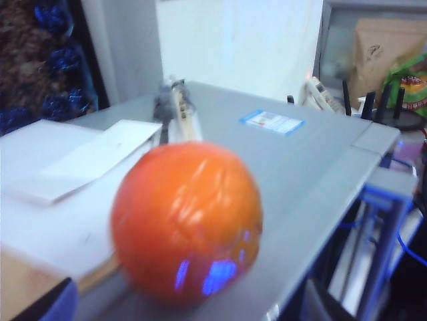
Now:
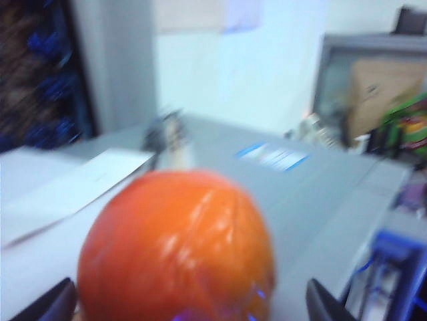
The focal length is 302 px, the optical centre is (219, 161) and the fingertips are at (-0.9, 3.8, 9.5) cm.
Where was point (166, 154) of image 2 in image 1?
[175, 123]
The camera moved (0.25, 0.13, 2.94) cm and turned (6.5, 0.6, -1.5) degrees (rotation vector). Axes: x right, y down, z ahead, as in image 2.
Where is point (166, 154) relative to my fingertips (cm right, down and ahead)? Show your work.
In image 1: (175, 123)
Lens distortion: small
Without the rotation = (175, 123) rotated by (-6.5, -0.6, 1.5) degrees = (173, 156)
Parallax in x = 173 - 166 = 7 px, too small to triangulate
Estimated depth ~ 30.3 cm
Right of the camera = (x - centre x) * depth / focal length = (166 - 219) * 30.3 / 302 = -5.3 cm
Down from the camera = (y - centre y) * depth / focal length = (154 - 161) * 30.3 / 302 = -0.7 cm
From the fingertips = (right, down, depth) - fingertips = (-5.3, -0.7, 30.3) - (-0.9, 3.8, 9.5) = (-4.4, -4.5, 20.8) cm
Is that point where the fingertips would close? no
